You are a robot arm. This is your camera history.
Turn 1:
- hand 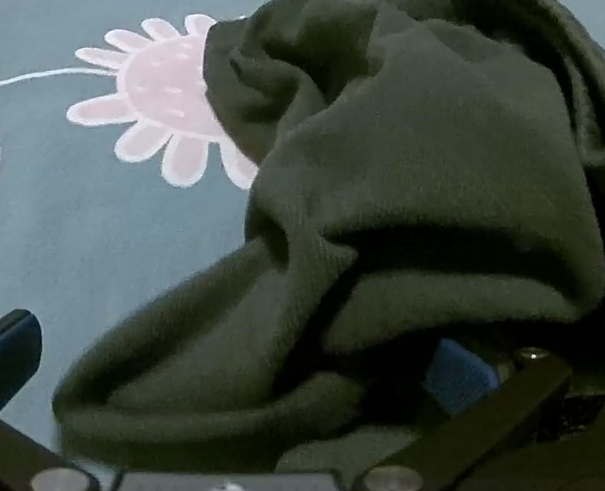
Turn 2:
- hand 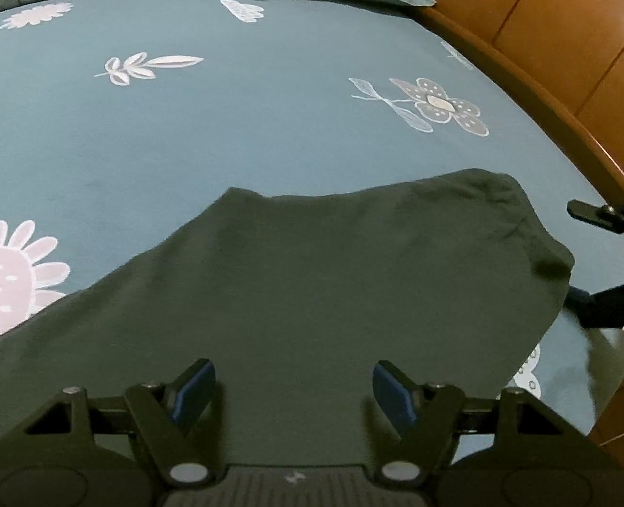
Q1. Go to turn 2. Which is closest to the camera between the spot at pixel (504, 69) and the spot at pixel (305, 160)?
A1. The spot at pixel (305, 160)

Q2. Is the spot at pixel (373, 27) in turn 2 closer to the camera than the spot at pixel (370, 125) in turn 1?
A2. No

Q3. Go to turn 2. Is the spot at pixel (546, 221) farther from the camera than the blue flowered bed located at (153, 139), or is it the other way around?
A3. The spot at pixel (546, 221)

